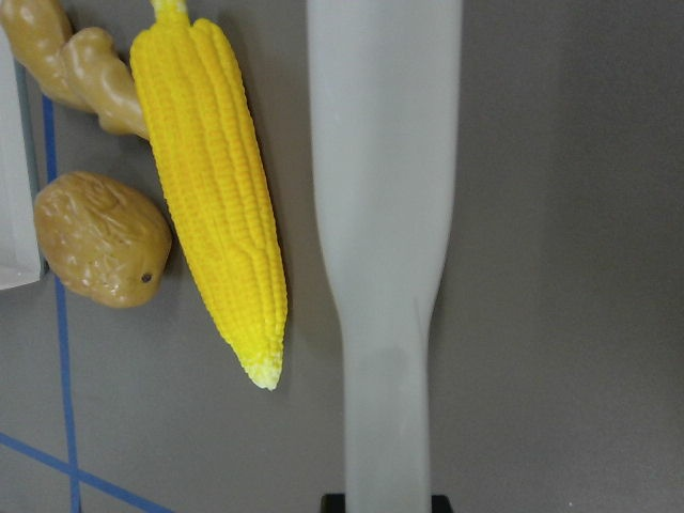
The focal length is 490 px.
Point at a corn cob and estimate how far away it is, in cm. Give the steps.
Position in the image: (186, 72)
Edges: (168, 206), (265, 181)
Apparent span = √((265 - 168)² + (206 - 181)²) = 100 px
True span ≈ 4.8 cm
Distance = focal length × true span / apparent span = 490 × 4.8 / 100 = 23.5 cm
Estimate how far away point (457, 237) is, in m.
0.225
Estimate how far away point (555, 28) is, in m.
0.194
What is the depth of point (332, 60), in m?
0.155
